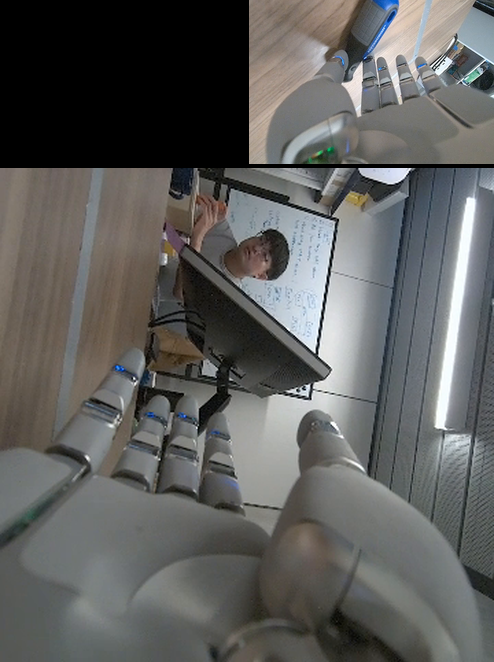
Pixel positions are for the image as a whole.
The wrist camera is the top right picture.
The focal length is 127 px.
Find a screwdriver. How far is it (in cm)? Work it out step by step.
Position in the image: (371, 21)
Edge pixels: (352, 25), (379, 39)
Apparent span = √((379 − 352)² + (39 − 25)²) = 30 px
True span ≈ 3.2 cm
Distance = focal length × true span / apparent span = 127 × 3.2 / 30 = 13.5 cm
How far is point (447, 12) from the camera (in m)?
0.288
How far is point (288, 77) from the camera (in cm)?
14.2
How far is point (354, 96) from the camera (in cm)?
28.4
